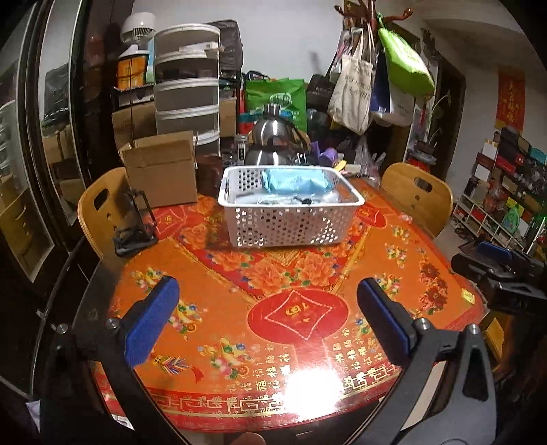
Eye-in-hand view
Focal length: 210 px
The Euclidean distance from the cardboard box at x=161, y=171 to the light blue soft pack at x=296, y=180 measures 37 centimetres.
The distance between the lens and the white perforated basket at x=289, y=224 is 42 centimetres.
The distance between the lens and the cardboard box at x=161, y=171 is 53 centimetres.
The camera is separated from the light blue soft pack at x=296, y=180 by 44 centimetres.
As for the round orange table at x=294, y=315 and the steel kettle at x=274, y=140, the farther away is the steel kettle.
